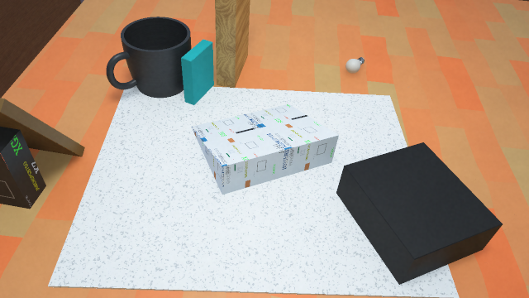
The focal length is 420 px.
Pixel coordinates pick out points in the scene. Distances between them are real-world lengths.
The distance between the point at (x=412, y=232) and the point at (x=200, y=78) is 14.2 in.
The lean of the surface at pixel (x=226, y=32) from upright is 0°.
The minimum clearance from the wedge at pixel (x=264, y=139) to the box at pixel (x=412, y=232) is 1.9 in.
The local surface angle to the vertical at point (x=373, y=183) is 90°.
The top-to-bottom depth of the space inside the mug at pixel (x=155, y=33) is 3.2 in.
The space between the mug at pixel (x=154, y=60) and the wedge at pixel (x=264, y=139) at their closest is 2.9 in.
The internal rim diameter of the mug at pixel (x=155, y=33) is 3.5 in.
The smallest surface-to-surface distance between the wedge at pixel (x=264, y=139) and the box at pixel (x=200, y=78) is 1.7 in.
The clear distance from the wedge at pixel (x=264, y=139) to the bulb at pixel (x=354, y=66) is 5.4 in.
